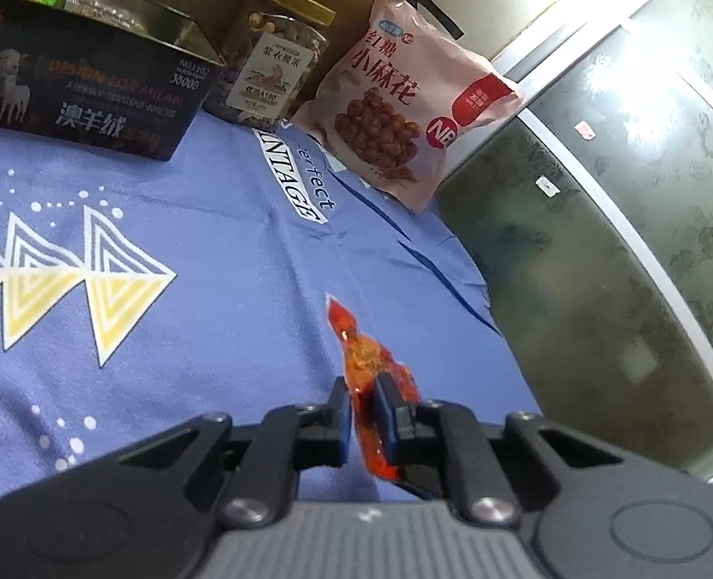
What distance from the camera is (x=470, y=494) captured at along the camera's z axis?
6.3cm

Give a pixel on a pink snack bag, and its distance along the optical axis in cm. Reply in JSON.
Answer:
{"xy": [404, 96], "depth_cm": 46.7}

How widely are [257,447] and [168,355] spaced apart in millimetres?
129

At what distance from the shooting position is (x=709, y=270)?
445mm

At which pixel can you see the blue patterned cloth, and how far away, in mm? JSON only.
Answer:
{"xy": [203, 263], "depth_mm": 241}

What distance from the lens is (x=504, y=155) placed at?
0.65 m

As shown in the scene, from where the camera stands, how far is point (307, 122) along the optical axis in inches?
20.62

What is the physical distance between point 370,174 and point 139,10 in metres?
0.35

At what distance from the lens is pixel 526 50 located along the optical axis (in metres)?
0.61

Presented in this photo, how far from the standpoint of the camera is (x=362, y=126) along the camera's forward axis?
0.49m

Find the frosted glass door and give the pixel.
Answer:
(666, 185)

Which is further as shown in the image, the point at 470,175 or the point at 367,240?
the point at 470,175

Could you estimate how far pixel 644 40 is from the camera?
48.1cm

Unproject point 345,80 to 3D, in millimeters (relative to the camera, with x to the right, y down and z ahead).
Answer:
(-16, -265, 480)

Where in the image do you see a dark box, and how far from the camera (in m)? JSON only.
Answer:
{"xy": [63, 79], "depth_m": 0.180}

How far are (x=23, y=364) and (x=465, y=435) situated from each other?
165mm

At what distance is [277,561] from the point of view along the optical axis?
4.9cm

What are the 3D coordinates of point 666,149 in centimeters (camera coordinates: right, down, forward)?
(47.6, -21.7, 48.1)

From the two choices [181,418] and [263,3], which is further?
[263,3]

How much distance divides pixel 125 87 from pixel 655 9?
2.626ft

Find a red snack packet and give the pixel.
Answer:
(367, 352)
